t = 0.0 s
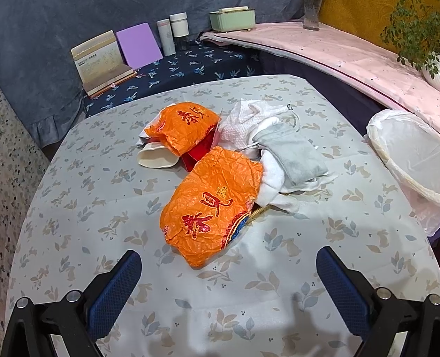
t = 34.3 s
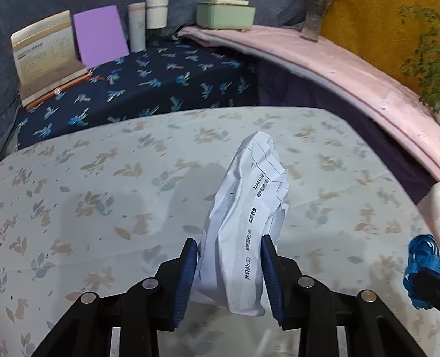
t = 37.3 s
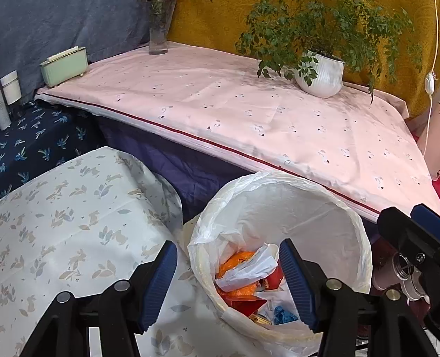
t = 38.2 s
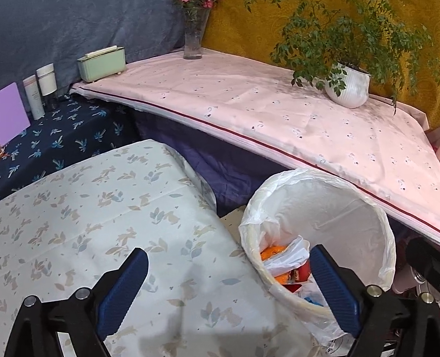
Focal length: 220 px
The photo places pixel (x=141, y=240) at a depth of 26.2 centimetres.
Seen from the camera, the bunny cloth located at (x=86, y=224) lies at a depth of 27.1 centimetres.
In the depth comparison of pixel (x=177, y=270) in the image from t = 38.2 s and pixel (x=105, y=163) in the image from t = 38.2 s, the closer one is pixel (x=177, y=270) in the image from t = 38.2 s.
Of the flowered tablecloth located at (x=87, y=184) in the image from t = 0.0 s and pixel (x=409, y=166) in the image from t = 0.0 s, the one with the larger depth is pixel (x=409, y=166) in the image from t = 0.0 s.
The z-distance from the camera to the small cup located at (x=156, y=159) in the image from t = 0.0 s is 31.2 centimetres.
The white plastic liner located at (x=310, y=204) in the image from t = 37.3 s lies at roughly 34.3 centimetres from the camera.
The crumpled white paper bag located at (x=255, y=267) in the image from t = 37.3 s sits 34.6 centimetres from the camera.
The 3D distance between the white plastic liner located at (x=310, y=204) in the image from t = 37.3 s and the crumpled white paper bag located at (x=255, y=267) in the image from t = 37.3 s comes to 14.5 centimetres.
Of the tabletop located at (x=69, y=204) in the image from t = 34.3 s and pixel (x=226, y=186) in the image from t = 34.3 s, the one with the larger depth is the tabletop located at (x=69, y=204) in the image from t = 34.3 s.
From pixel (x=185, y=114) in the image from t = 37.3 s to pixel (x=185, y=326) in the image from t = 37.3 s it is 35.0 centimetres.
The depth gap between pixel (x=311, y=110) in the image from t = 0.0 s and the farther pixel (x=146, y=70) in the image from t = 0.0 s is 39.5 centimetres.
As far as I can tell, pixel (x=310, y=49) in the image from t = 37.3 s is 54.9 centimetres from the camera.
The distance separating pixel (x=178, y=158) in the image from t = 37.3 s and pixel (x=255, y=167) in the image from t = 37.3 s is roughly 35.8 centimetres.
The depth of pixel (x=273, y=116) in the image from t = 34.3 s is 32.2 centimetres.
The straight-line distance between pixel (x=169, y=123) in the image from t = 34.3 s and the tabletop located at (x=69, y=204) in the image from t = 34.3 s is 17.0 centimetres.
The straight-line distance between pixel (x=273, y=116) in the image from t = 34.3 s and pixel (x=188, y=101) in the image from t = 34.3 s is 30.0 centimetres.
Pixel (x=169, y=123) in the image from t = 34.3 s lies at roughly 28.8 centimetres from the camera.
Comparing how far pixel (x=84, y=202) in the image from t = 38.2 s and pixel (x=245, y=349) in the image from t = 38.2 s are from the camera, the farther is pixel (x=84, y=202) in the image from t = 38.2 s.
